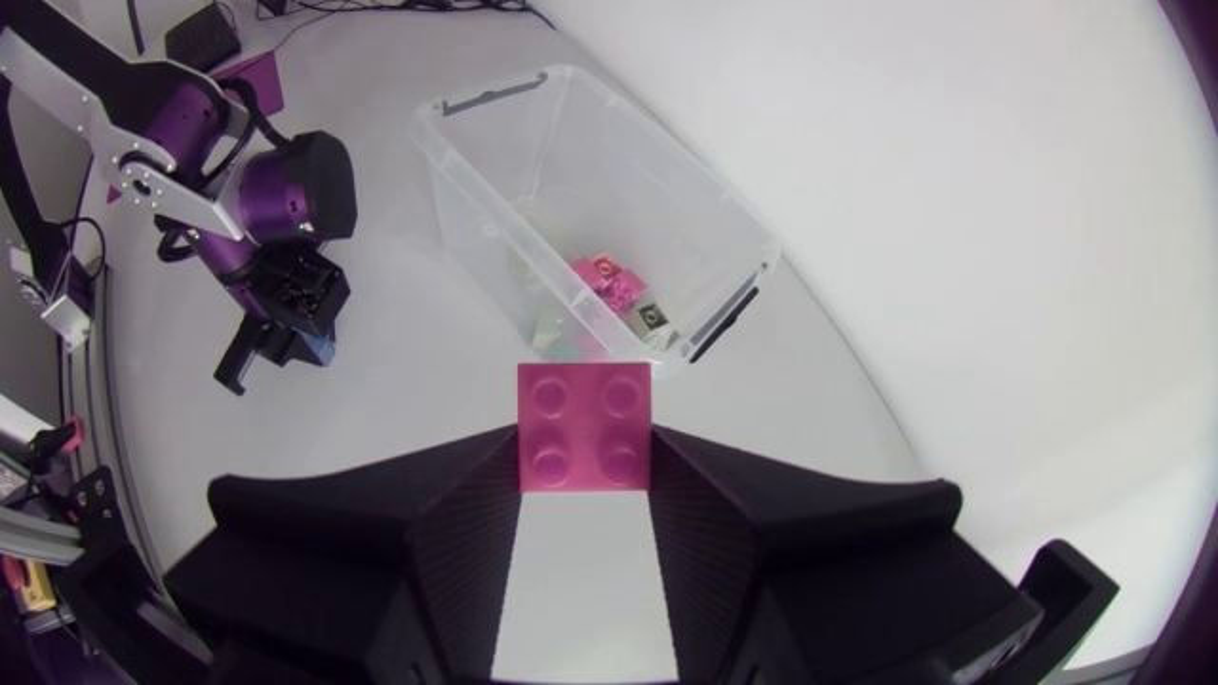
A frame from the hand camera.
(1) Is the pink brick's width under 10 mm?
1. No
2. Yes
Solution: 1
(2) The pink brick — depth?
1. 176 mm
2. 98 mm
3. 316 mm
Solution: 2
